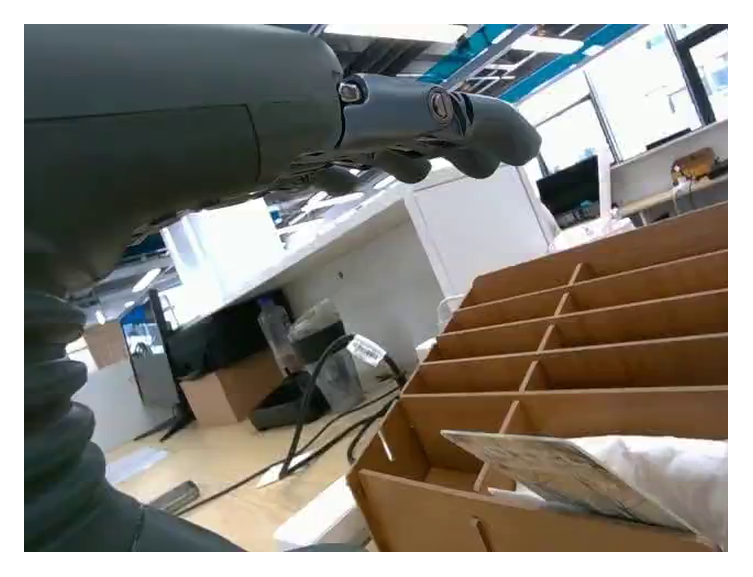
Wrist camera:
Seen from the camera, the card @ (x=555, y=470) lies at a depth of 124 mm.
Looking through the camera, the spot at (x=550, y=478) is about 133 mm away.
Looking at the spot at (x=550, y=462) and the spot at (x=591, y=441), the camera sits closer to the spot at (x=550, y=462).
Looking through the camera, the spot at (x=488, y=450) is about 136 mm away.
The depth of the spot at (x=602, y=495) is 125 mm.
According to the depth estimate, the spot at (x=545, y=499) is 156 mm from the camera.
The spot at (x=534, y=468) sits 131 mm from the camera.
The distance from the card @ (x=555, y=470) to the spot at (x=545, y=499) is 41 mm.
